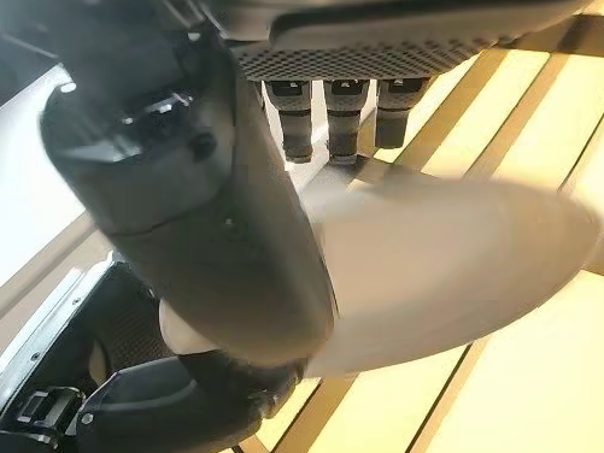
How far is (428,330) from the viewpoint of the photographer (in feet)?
0.419

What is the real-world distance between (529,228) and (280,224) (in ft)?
0.836

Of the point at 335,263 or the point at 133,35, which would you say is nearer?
the point at 133,35

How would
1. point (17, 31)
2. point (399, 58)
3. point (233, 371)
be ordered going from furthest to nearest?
point (233, 371) > point (399, 58) > point (17, 31)

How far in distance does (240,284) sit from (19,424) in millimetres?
224

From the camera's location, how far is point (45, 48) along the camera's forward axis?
0.046 m

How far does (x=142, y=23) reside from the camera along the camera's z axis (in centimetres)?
4.5

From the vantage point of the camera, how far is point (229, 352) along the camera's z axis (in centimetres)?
8.2

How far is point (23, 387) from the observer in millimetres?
216

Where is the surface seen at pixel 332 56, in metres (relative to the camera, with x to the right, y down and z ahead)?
(0.005, -0.030, 0.063)

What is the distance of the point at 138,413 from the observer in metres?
0.198

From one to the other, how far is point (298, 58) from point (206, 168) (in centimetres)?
2.8

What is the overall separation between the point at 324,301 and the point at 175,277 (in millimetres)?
34

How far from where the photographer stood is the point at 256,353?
0.080m

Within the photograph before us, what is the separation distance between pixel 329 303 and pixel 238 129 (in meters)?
0.050

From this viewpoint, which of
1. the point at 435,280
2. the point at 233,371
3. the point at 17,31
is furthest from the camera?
the point at 233,371

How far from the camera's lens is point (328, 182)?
0.153 metres

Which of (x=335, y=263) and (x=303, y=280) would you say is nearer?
(x=303, y=280)

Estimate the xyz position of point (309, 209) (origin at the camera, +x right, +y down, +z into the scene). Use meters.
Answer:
(0.003, -0.008, 0.152)

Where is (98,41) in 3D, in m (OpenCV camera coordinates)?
(-0.026, -0.023, 0.045)

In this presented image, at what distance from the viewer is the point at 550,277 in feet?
0.771

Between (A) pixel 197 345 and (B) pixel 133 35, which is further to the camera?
(A) pixel 197 345

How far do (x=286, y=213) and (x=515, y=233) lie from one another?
24.5cm
